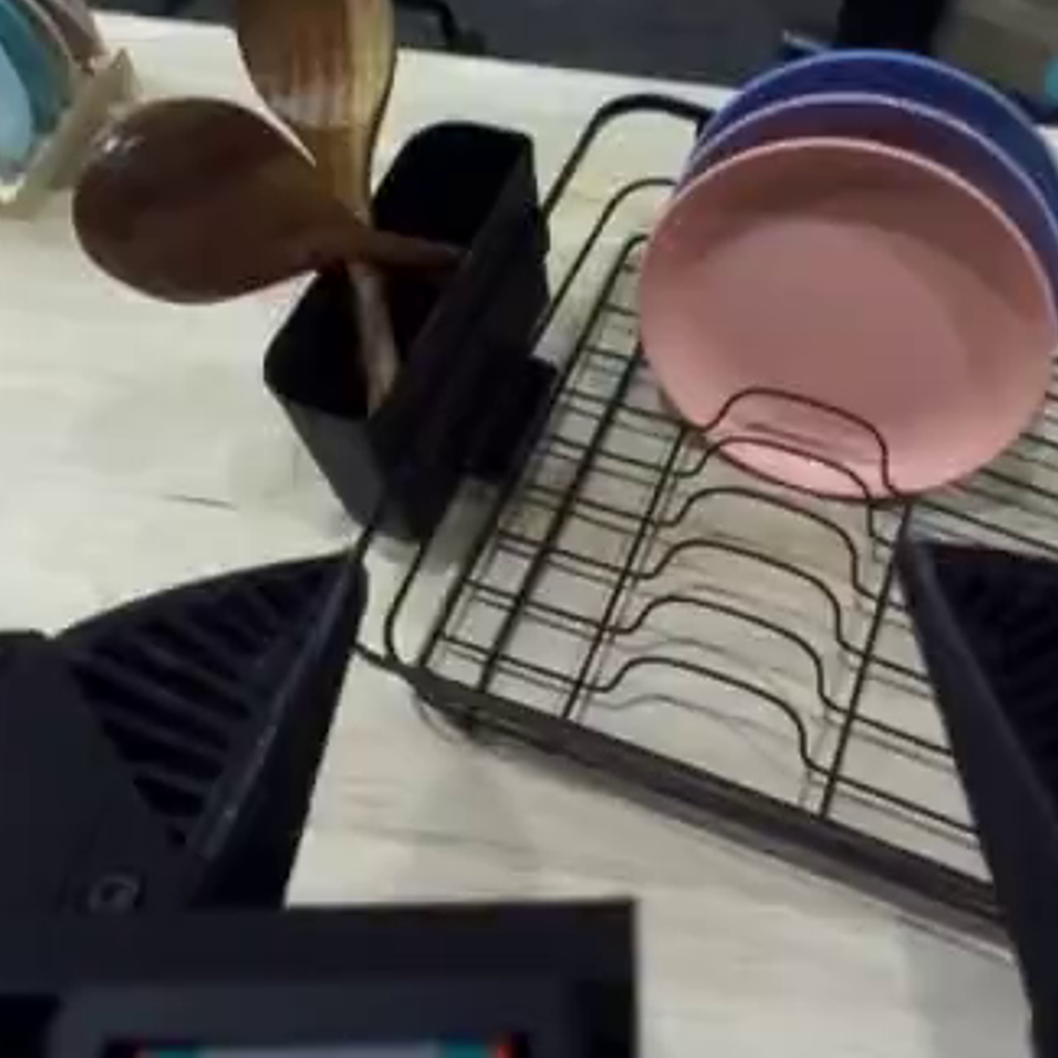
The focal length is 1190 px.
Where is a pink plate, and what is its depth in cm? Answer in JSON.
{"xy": [844, 291], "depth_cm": 50.0}
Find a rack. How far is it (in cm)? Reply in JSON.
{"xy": [672, 633], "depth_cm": 51.9}
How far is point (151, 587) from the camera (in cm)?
52.7
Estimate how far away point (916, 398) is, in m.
0.519
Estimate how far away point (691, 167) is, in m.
0.497
